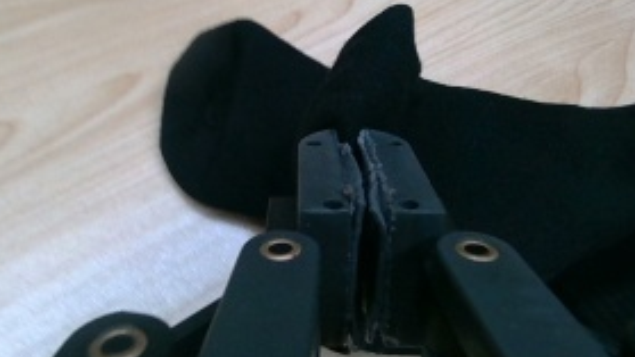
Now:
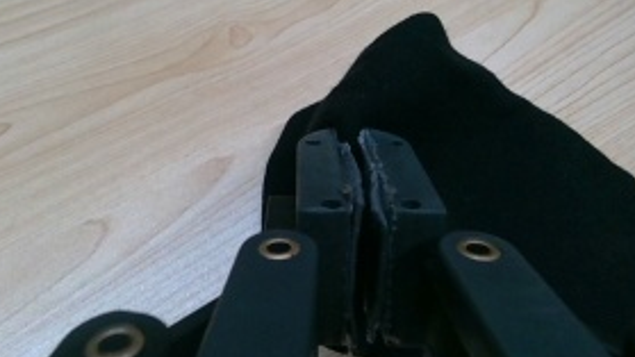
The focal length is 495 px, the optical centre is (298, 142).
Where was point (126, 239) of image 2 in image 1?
[32, 139]
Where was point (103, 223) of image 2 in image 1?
[10, 125]
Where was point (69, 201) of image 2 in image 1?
out of view
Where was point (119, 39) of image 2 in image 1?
out of view
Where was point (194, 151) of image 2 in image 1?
[105, 67]
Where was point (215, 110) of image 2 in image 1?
[128, 33]
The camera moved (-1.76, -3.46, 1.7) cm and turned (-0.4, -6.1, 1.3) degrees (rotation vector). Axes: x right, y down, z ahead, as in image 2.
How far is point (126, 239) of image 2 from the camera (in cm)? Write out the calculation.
Match in image 1: (32, 139)
Lens distortion: small
With the camera's turn undone = (32, 139) rotated by (0.4, 6.1, -1.3) degrees = (96, 141)
Parallax in y = 141 - 239 = -98 px
Pixels from centre = 141 - 142 = -1 px
Depth = (focal length × move down - pixels from centre × move ahead) / parallax = (495 × (-3.46) - (-1) × 1.7) / (-98) = (-1712.7 - (-1.7)) / (-98) = -1711 / (-98) = 17.5 cm
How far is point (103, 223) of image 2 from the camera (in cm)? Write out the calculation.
Match in image 1: (10, 125)
Lens distortion: small
With the camera's turn undone = (10, 125) rotated by (0.4, 6.1, -1.3) degrees = (76, 128)
Parallax in y = 128 - 223 = -95 px
Pixels from centre = 128 - 142 = -14 px
Depth = (focal length × move down - pixels from centre × move ahead) / parallax = (495 × (-3.46) - (-14) × 1.7) / (-95) = (-1712.7 - (-23.8)) / (-95) = -1688.9 / (-95) = 17.8 cm
